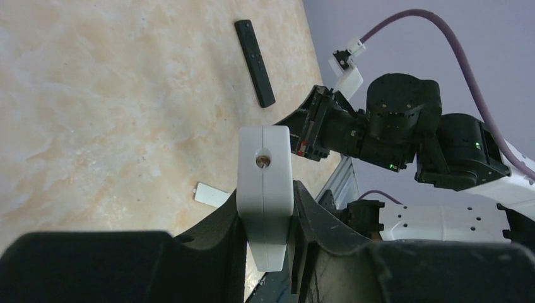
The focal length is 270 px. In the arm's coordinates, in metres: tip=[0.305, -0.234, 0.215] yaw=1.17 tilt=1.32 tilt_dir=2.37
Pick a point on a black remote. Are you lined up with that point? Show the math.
Black remote: pixel (244, 25)
Going straight down, the gripper lands at: (104, 201)
Offset right in the picture ≈ 0.166 m
Offset up in the picture ≈ 0.301 m
Picture right, in the arm's axes = (cos(yaw), sin(yaw)) = (cos(1.17), sin(1.17)) = (0.390, 0.921)
Picture up, in the arm's axes = (-sin(yaw), cos(yaw)) = (-0.921, 0.390)
Move = offset right × picture right + offset up × picture up = 0.166 × (0.390, 0.921) + 0.301 × (-0.921, 0.390) = (-0.212, 0.270) m
Goal = tip + move = (0.305, -0.234) + (-0.212, 0.270) = (0.093, 0.036) m
Length of the move = √((-0.212)² + 0.270²) = 0.343 m
Lined up (within 0.02 m)? 0.343 ≥ 0.02, so no
